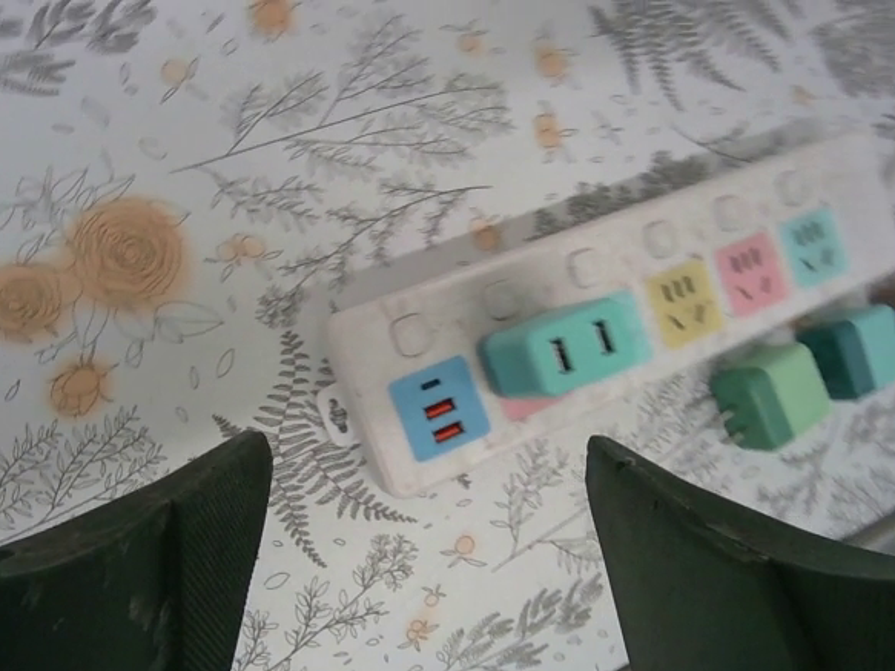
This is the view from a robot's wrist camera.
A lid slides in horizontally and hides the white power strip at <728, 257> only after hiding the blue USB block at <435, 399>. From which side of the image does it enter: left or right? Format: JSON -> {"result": "left"}
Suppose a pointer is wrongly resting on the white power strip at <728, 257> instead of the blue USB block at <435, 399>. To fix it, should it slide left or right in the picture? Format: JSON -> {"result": "left"}
